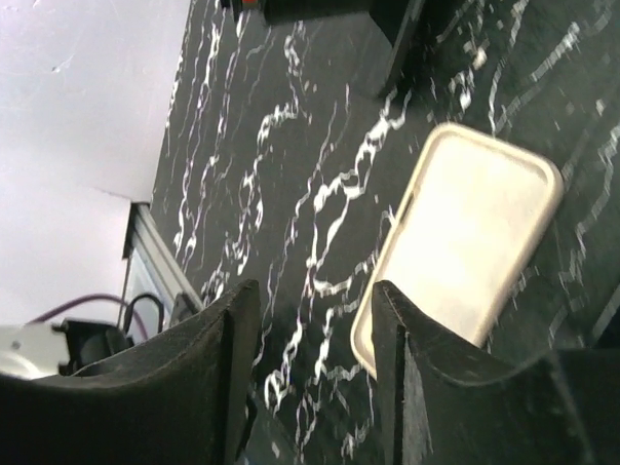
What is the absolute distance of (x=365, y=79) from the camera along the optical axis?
28.8cm

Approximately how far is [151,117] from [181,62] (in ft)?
0.32

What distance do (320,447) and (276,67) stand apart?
309 mm

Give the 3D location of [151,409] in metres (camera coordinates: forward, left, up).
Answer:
(0.059, 0.021, -0.023)

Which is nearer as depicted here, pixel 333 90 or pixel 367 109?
pixel 367 109

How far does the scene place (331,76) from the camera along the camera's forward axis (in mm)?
327

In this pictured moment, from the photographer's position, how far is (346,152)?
0.31 metres

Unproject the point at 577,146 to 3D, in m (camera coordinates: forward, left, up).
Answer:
(0.187, -0.117, 0.038)

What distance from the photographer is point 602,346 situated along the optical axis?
16.5 cm

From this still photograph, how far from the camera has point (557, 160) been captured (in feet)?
0.64

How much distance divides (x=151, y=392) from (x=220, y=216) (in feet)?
1.35

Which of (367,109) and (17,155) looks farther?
(17,155)

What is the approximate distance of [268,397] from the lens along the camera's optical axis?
382 mm

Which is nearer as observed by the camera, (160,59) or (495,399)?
(495,399)

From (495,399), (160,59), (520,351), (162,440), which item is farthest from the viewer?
(160,59)

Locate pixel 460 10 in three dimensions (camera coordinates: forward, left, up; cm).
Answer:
(23.8, -8.2, 12.1)

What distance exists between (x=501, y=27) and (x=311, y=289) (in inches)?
8.31

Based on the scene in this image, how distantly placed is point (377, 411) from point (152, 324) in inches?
14.97

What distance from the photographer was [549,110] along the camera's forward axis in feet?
0.65

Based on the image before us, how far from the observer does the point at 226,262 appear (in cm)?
45.0

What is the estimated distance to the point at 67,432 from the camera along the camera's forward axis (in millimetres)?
47

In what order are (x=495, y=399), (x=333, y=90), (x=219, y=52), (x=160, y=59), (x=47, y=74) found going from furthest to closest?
(x=160, y=59), (x=47, y=74), (x=219, y=52), (x=333, y=90), (x=495, y=399)

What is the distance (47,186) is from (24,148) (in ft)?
0.19
